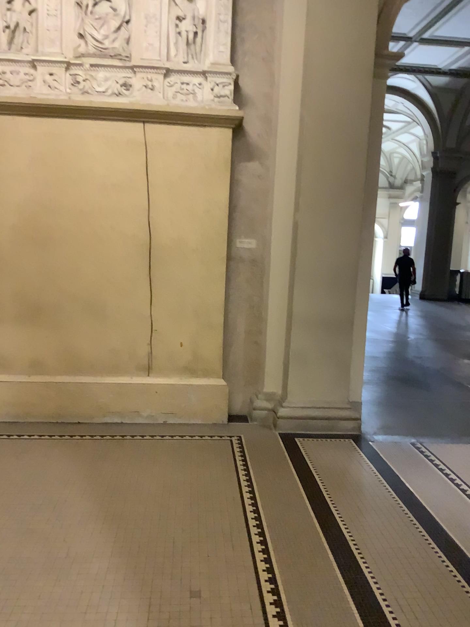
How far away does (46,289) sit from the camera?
4.39m

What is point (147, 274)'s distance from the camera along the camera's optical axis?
4.43 meters

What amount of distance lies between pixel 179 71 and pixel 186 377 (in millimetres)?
2581

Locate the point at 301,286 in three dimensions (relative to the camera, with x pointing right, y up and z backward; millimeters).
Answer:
(571, 171, -4434)

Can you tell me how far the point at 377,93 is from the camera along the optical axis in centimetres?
426

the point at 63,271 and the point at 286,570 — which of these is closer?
the point at 286,570

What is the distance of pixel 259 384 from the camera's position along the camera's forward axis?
15.8 feet

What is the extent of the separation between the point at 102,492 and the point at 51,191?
8.03 feet

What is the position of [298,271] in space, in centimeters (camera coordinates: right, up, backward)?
(55, 30, -443)

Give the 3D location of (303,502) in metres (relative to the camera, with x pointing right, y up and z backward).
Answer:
(0.43, -1.22, -3.24)

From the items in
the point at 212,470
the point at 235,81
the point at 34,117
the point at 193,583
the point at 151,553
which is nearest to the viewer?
the point at 193,583

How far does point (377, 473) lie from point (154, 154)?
9.93ft

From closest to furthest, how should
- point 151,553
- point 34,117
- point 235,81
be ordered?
1. point 151,553
2. point 34,117
3. point 235,81

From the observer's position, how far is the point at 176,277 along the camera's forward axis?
14.6 feet

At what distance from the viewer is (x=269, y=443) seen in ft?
13.8

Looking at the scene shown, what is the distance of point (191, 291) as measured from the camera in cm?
448

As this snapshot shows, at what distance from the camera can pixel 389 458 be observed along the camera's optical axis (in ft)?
13.1

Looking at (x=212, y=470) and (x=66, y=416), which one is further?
(x=66, y=416)

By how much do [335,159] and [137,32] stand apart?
1921 millimetres

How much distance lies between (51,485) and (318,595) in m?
1.83

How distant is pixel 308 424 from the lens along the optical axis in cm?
450

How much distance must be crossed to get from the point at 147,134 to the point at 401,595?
3643 millimetres
